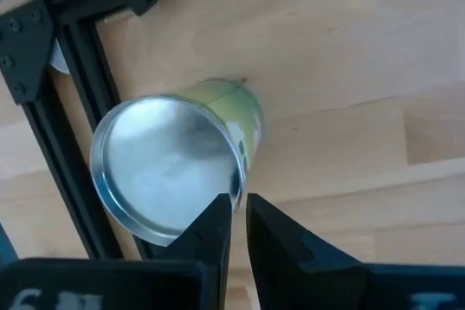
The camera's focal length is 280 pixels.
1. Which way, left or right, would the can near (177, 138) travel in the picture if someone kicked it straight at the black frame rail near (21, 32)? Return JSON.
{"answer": "left"}
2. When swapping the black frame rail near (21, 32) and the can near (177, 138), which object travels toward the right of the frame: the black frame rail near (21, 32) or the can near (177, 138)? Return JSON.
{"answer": "the black frame rail"}
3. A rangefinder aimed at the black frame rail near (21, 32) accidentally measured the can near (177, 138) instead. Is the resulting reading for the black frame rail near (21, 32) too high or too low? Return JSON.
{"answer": "too low"}
